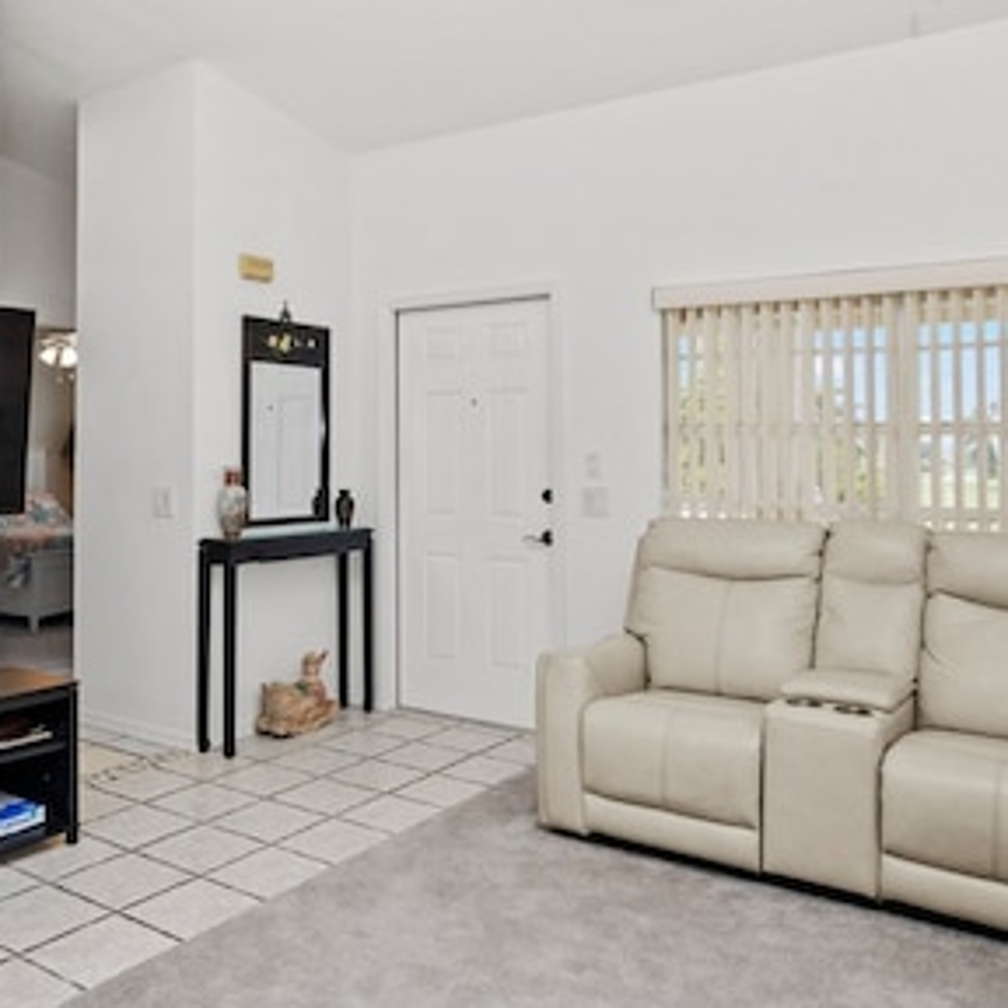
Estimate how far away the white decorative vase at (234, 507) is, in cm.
463.7
